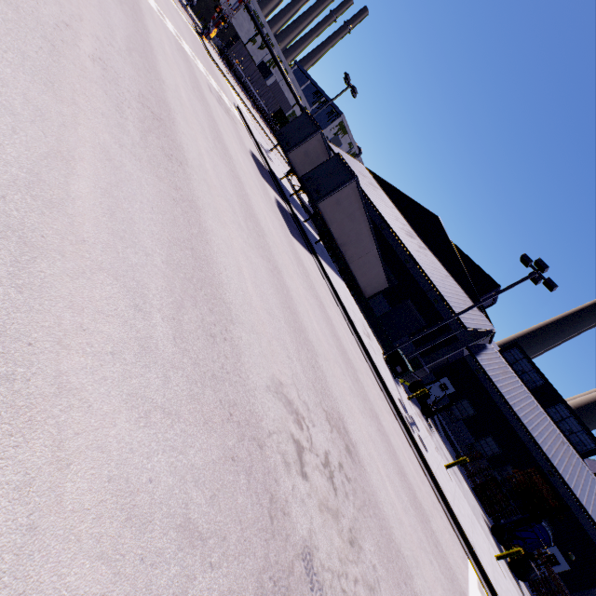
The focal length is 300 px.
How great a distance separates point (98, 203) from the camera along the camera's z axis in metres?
4.06

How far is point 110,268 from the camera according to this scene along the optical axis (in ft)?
11.8

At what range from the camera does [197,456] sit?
3.21 m

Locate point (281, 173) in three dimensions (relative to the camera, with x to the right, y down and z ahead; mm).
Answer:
(-1545, -11786, 28250)

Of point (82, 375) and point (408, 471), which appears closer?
point (82, 375)

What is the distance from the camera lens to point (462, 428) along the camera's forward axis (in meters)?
28.4

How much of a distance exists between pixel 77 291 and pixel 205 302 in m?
2.08

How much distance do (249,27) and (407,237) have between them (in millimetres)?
62042

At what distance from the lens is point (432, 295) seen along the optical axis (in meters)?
27.8

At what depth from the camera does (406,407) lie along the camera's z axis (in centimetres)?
1556

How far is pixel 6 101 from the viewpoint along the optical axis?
365 cm

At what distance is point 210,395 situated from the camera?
12.8 feet

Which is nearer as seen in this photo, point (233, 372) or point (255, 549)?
point (255, 549)

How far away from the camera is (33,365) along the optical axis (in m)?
2.36

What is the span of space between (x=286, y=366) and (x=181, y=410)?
10.5ft

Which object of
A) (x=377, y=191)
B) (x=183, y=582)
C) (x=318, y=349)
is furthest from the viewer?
(x=377, y=191)

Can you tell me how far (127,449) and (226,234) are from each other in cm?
584

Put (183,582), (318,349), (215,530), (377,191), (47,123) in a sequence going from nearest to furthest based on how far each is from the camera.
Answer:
(183,582), (215,530), (47,123), (318,349), (377,191)

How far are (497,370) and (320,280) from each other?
2026 centimetres

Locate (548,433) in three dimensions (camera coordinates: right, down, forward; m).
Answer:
(19.94, 10.76, 23.67)

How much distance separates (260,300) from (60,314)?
4.56 meters

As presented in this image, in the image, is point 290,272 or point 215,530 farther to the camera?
point 290,272

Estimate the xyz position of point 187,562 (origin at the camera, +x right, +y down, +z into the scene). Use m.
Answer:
(-0.94, 2.25, 2.54)
